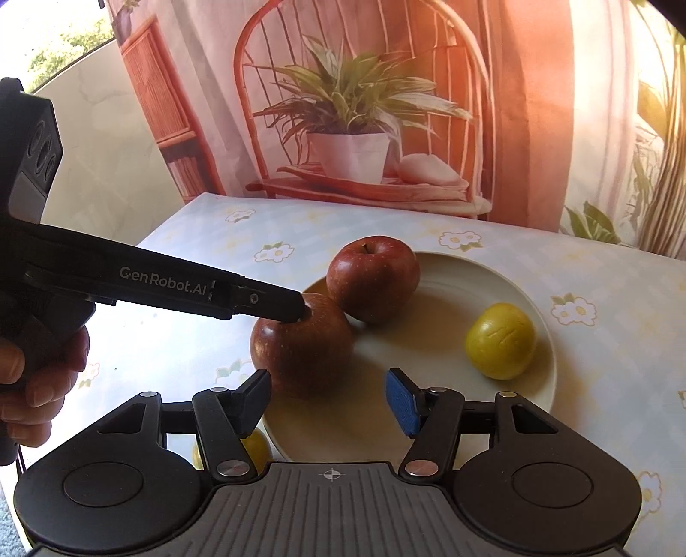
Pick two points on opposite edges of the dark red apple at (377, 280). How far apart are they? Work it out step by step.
Actual size ≈ 6.0 cm
Endpoints: (338, 252), (407, 301)
Apparent size = sqrt((407 - 338)^2 + (301 - 252)^2) = 85 px
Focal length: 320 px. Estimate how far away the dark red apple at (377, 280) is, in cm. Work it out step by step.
Depth = focal length * actual size / apparent size = 320 * 6.0 / 85 = 22.6 cm
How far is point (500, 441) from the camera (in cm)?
6.2
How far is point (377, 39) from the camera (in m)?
0.307
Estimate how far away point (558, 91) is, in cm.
24.8
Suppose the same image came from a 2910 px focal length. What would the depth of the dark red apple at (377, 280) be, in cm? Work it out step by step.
Depth = focal length * actual size / apparent size = 2910 * 6.0 / 85 = 205.4 cm
